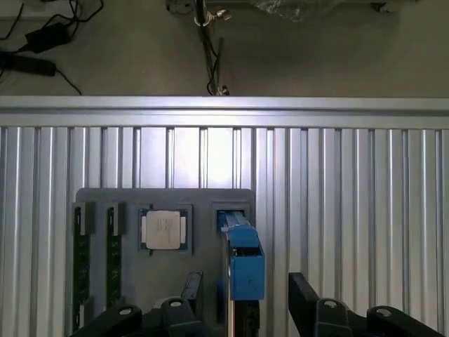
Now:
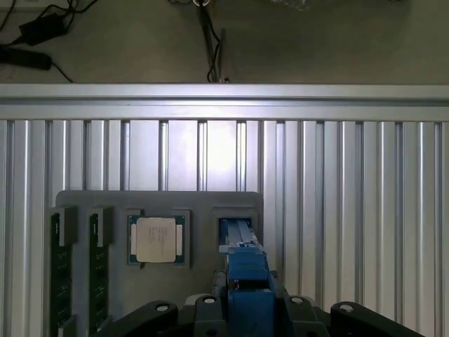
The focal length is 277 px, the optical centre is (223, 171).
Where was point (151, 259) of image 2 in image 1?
[159, 246]
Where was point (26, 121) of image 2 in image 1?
[51, 127]
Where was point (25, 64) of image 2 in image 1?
[30, 70]
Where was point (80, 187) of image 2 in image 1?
[97, 185]
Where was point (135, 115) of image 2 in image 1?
[145, 123]
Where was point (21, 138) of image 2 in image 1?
[46, 143]
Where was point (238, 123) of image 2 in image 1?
[234, 130]
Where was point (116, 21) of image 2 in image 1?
[119, 30]
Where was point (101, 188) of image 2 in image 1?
[115, 186]
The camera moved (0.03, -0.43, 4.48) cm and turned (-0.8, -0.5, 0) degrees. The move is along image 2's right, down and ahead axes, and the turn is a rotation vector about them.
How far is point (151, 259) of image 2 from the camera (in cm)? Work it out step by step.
Same point in image 1: (159, 246)
Lens distortion: small
With the camera's turn undone = (159, 246) rotated by (0.8, 0.5, 0) degrees = (162, 242)
Disparity in y = 242 - 259 = -17 px
Pixels from centre = 242 - 171 = 71 px
Depth = (focal length * move down - pixels from centre * move ahead) / disparity = (277 * (-0.43) - 71 * 4.48) / (-17) = (-119.11 - 318.08) / (-17) = -437.19 / (-17) = 25.7 cm
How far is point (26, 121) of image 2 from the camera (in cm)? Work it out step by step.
Same point in image 1: (51, 127)
Lens distortion: small
With the camera's turn undone = (51, 127) rotated by (0.8, 0.5, 0) degrees = (54, 123)
Disparity in x = 54 - 26 = 28 px
Pixels from centre = 54 - 223 = -169 px
Depth = (focal length * move right - pixels from centre * move ahead) / disparity = (277 * 0.03 - (-169) * 4.48) / 28 = (8.31 - (-757.12)) / 28 = 765.43 / 28 = 27.3 cm
